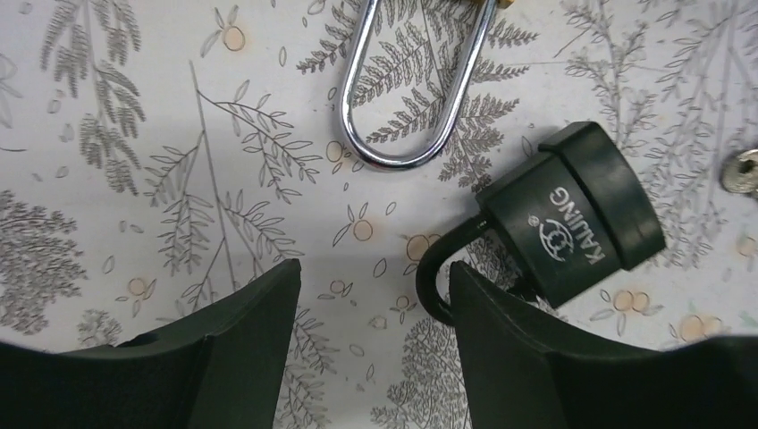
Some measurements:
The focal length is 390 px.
From which side should air be blown at the black padlock to move it toward the photo's middle, right or left?

right

Splitting the image down the middle, would the right piece hold less or more of the black padlock than the left piece?

more

The key seen at 740,167 lands on which side, right or left, if the image is flipped top-to-bottom?

right

Looking at a transparency of this image from its reverse side, is the key seen at 740,167 to the right or left?

left

